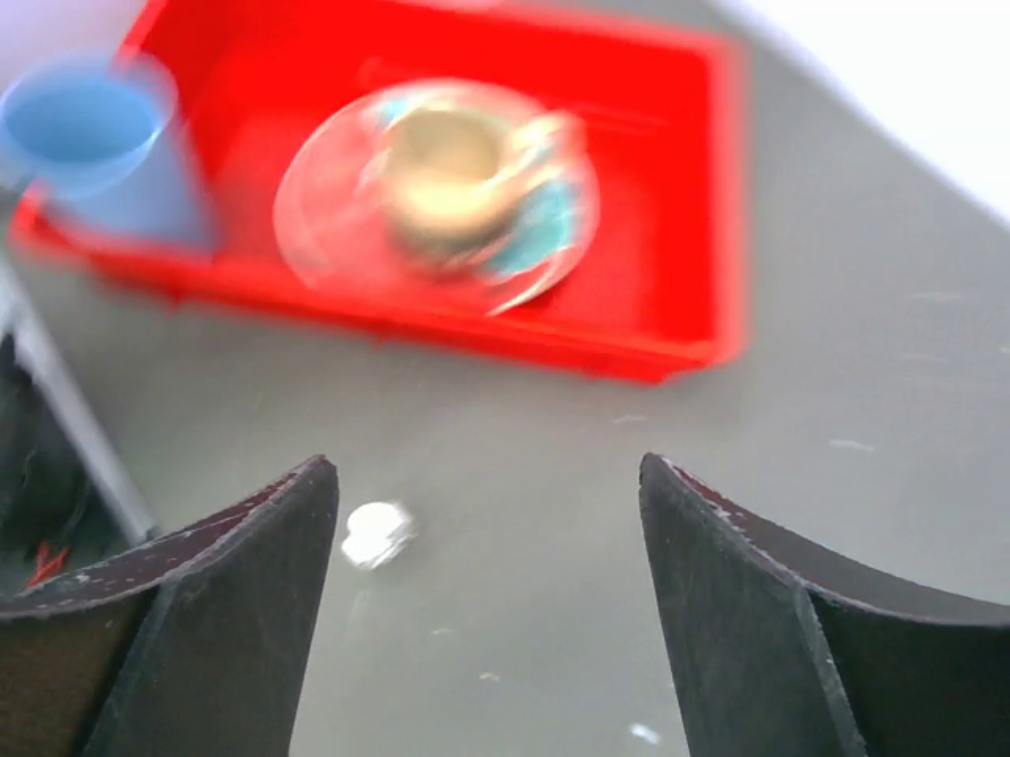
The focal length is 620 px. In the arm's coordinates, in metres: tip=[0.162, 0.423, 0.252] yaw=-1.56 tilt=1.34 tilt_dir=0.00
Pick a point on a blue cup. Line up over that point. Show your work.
Blue cup: pixel (95, 142)
Spot straight below the gripper: (456, 603)
Gap right in the image ≈ -0.228 m
Gap up in the image ≈ 0.242 m
Image right, in the arm's axes = (cos(yaw), sin(yaw)) = (cos(-1.56), sin(-1.56)) = (0.011, -1.000)
Image up, in the arm's axes = (-sin(yaw), cos(yaw)) = (1.000, 0.011)
Move = gap right · image right + gap up · image up = -0.228 · (0.011, -1.000) + 0.242 · (1.000, 0.011) = (0.239, 0.231) m
New position = tip + move = (0.162, 0.423) + (0.239, 0.231) = (0.401, 0.654) m
Distance to move = √(0.239² + 0.231²) = 0.332 m
Already lined up (within 0.02 m)? 0.332 ≥ 0.02, so no
